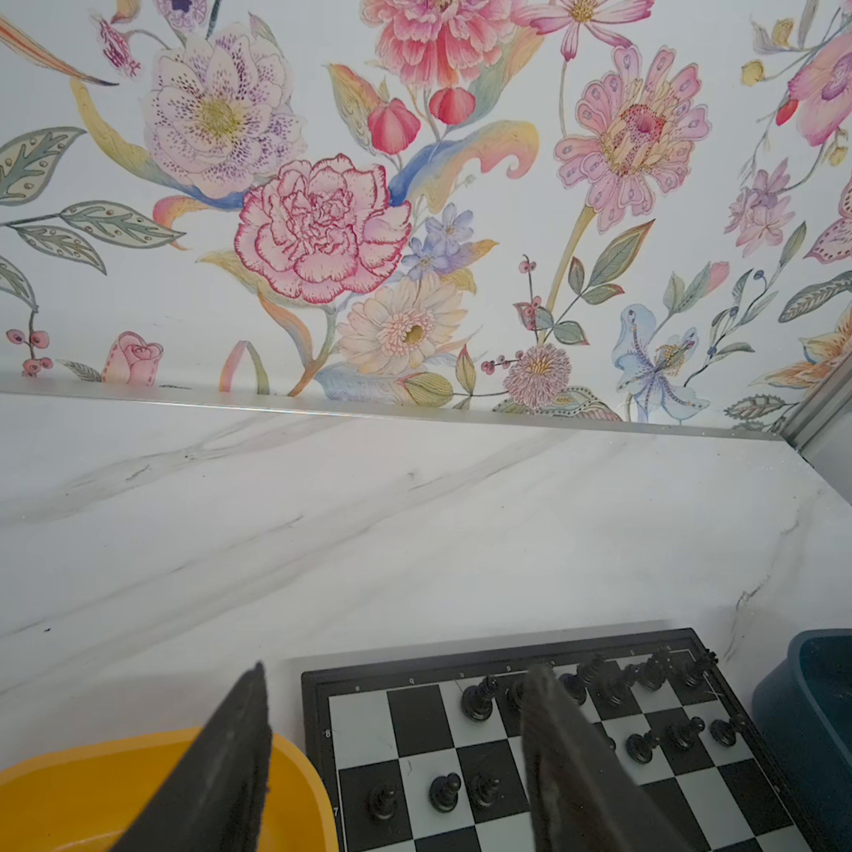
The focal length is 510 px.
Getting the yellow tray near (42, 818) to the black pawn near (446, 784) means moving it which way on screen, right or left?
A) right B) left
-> A
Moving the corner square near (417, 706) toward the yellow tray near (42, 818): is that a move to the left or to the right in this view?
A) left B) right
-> A
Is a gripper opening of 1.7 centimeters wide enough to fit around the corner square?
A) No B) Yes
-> A
